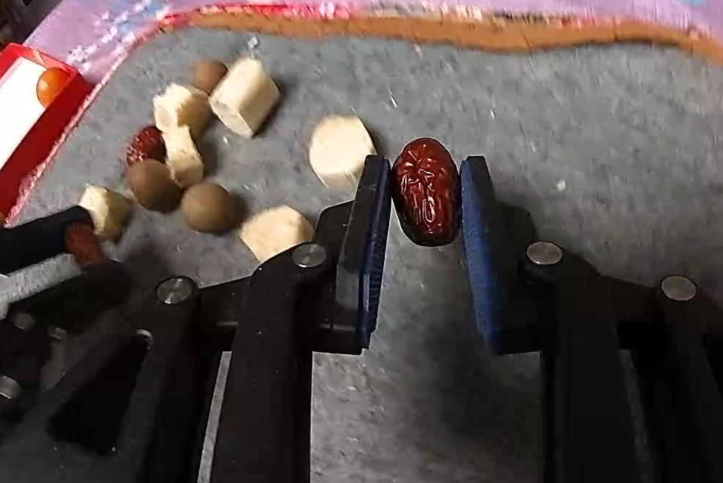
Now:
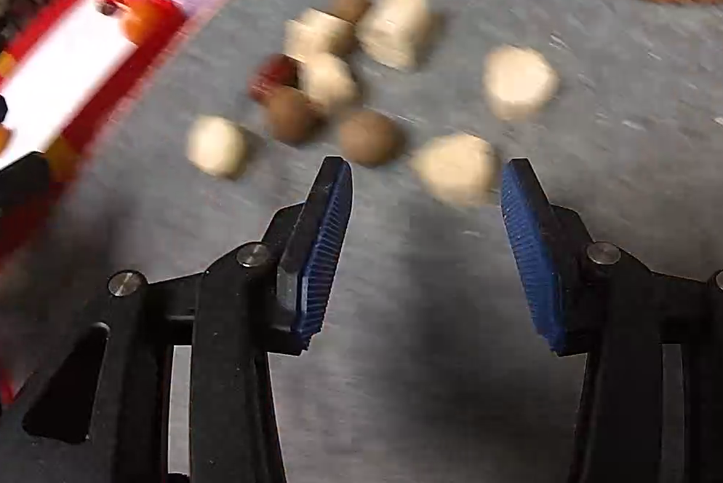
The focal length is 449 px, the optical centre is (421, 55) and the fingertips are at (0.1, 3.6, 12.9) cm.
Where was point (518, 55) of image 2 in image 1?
[340, 124]
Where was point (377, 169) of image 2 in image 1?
[223, 236]
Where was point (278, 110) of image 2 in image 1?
[136, 180]
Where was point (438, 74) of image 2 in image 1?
[282, 142]
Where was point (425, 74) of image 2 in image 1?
[271, 142]
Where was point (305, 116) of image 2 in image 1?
[167, 186]
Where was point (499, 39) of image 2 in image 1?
[333, 106]
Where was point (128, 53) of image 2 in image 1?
[44, 118]
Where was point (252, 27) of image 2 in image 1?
[140, 95]
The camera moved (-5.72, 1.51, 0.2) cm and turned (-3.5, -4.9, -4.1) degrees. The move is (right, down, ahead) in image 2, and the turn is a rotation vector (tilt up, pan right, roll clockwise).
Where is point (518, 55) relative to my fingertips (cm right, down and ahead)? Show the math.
Match in image 1: (340, 124)
Lens distortion: small
Corrected for the turn = (340, 124) rotated by (3.5, 4.9, 4.1) degrees = (376, 91)
Disparity in x = 376 - 518 = -142 px
Pixels from centre = 376 - 421 = -45 px
Depth = (focal length × move right - pixels from centre × move ahead) / disparity = (449 × (-5.72) - (-45) × 0.2) / (-142) = (-2568.28 - (-9)) / (-142) = -2559.28 / (-142) = 18.0 cm
Right of the camera = (x - centre x) × depth / focal length = (518 - 421) × 18.0 / 449 = 3.9 cm
Down from the camera = (y - centre y) × depth / focal length = (55 - 55) × 18.0 / 449 = 0.0 cm
Offset = (right, down, depth) - fingertips = (3.9, 0.0, 18.0) - (0.1, 3.6, 12.9) = (3.8, -3.6, 5.1) cm
If I closed now, would that point be between the fingertips? no
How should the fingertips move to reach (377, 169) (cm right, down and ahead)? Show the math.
Match in image 1: (223, 236)
Lens distortion: too large to triangulate
Depth ≈ 17.2 cm
Right of the camera = (x - centre x) × depth / focal length = (377 - 421) × 17.2 / 449 = -1.7 cm
Down from the camera = (y - centre y) × depth / focal length = (169 - 55) × 17.2 / 449 = 4.4 cm
Offset = (right, down, depth) - fingertips = (-1.7, 4.4, 17.2) - (0.1, 3.6, 12.9) = (-1.8, 0.8, 4.3) cm
If I closed now, would that point be between the fingertips? no
